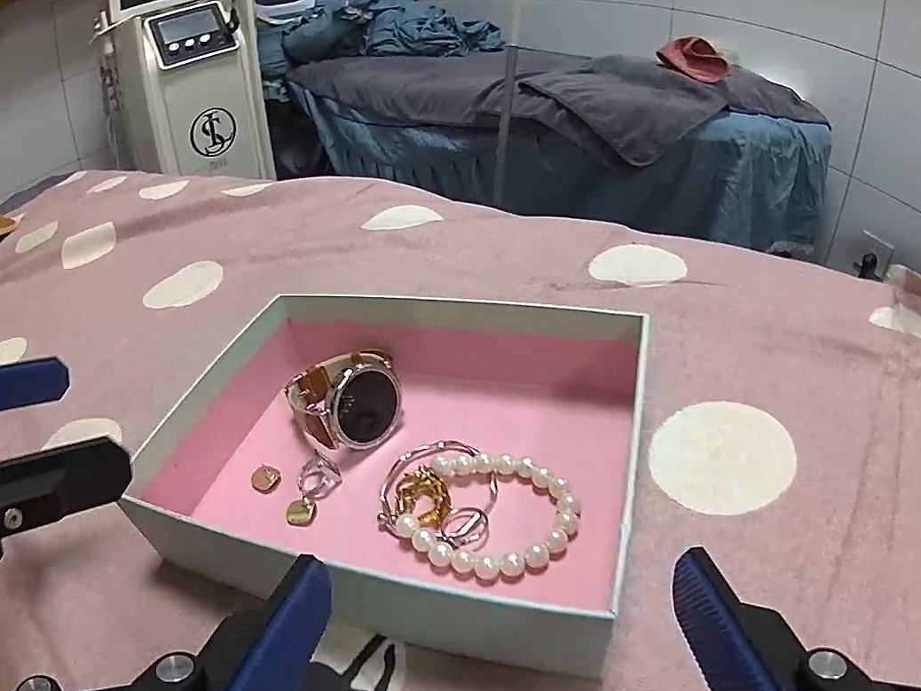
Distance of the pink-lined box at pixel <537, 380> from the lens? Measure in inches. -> Depth: 10.8 in.
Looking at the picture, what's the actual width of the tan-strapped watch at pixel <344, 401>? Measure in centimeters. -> About 5.1 cm across.
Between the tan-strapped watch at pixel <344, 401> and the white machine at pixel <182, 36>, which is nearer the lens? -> The closer one is the tan-strapped watch.
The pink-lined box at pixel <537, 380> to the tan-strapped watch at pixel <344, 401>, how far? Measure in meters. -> That's roughly 0.097 m.
